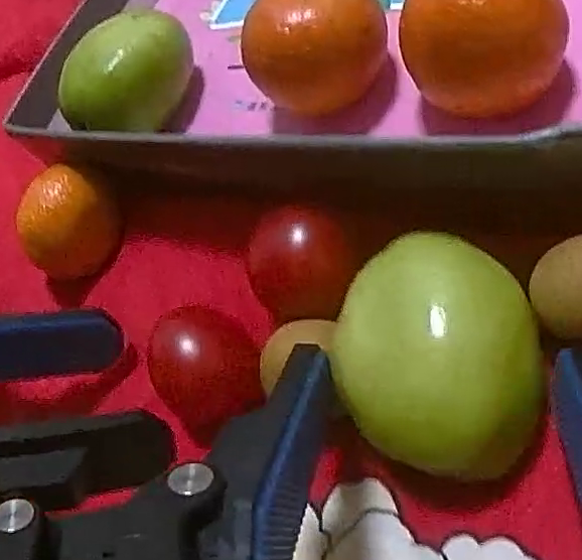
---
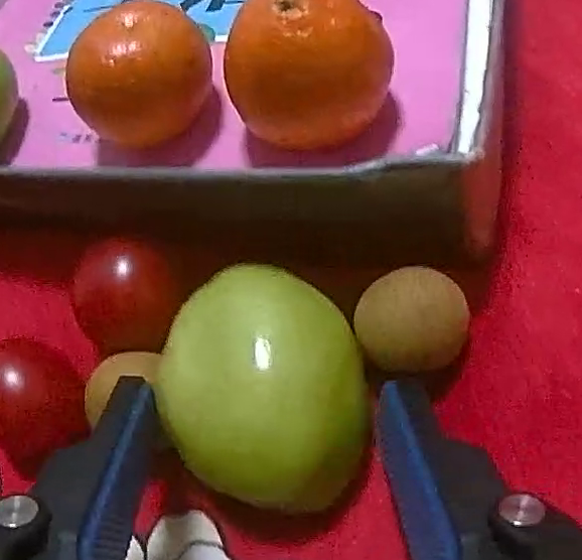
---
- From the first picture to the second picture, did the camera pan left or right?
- Right.
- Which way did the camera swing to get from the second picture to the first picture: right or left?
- Left.
